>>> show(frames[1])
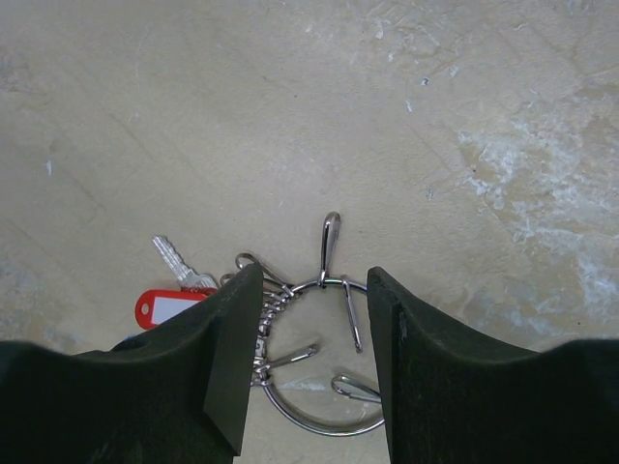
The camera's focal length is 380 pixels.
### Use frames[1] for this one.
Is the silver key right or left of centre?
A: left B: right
A: left

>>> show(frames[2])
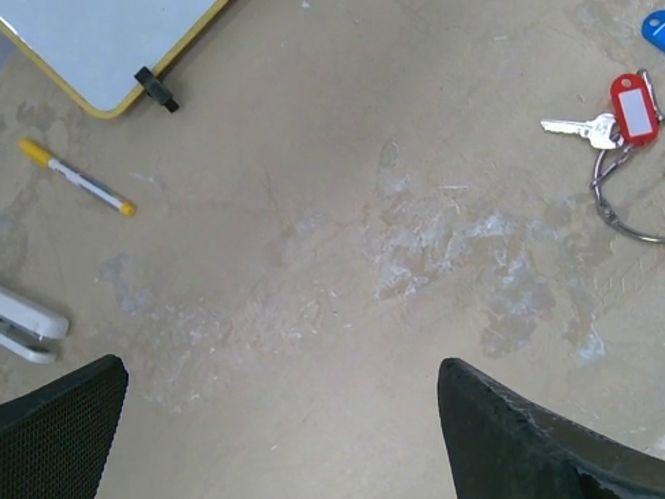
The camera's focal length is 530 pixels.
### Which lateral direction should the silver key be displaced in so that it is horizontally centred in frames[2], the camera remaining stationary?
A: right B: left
B: left

